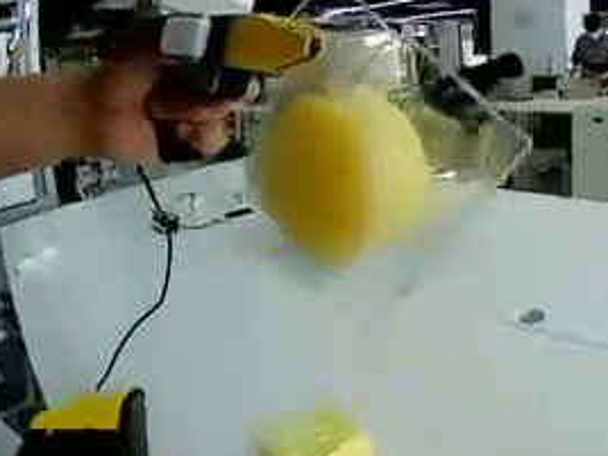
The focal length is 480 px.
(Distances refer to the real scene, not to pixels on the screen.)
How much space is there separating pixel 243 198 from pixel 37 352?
0.862m

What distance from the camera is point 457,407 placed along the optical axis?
48.4 cm

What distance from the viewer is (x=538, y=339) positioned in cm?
56.3

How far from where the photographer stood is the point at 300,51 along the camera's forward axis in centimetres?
20.7

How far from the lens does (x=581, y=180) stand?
2867 mm

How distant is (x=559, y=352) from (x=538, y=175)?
3772mm

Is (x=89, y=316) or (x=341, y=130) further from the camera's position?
(x=89, y=316)

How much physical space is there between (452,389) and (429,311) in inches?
7.52

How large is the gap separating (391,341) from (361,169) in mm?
504

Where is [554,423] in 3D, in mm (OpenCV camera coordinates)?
(245, 211, 417)

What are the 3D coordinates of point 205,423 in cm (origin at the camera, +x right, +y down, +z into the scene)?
(-12.7, 22.8, 52.7)

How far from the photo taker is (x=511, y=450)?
0.402 m

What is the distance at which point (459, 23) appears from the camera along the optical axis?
17.473 feet

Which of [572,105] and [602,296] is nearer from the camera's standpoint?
[602,296]

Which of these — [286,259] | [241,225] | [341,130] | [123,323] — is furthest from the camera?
[241,225]

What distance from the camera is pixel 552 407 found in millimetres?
441

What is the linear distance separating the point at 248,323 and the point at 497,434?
0.428 metres

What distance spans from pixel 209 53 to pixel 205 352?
523 mm

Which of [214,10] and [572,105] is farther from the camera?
[572,105]

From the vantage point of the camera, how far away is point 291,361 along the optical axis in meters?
0.628

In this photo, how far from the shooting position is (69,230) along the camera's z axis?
1.403 metres

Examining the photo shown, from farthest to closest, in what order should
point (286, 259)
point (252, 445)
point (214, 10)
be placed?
point (286, 259)
point (252, 445)
point (214, 10)

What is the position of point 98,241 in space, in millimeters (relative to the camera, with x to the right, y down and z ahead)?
(-585, 48, 1263)
